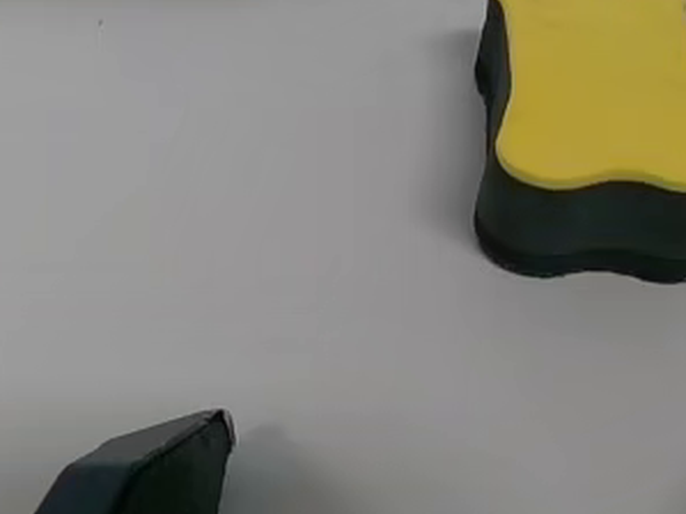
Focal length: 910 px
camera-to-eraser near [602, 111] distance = 122 millimetres
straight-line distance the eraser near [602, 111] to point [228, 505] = 70 millimetres
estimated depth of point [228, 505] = 101 millimetres
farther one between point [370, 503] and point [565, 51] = Point [565, 51]
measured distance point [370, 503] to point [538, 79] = 63 millimetres
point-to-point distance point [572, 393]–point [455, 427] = 16 millimetres
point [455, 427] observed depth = 109 millimetres
